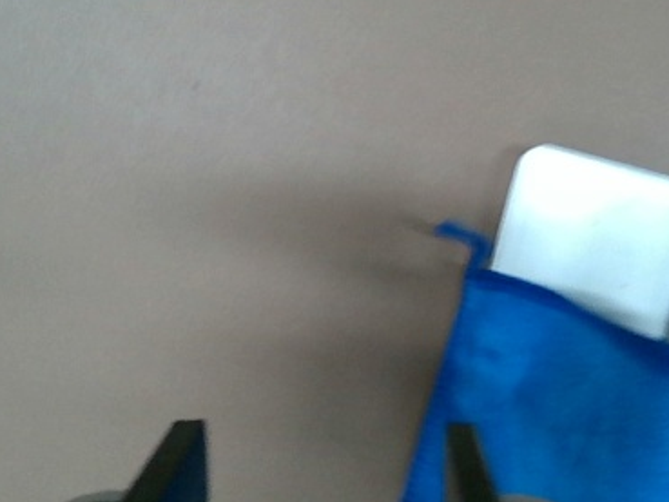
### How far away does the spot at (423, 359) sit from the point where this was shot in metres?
0.353 m

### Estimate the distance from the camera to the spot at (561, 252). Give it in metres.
0.340 m

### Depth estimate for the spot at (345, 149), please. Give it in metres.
0.336 m

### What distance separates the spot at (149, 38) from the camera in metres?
0.325 m

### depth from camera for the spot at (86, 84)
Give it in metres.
0.327 m

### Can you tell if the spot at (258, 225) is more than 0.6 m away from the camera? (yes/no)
no

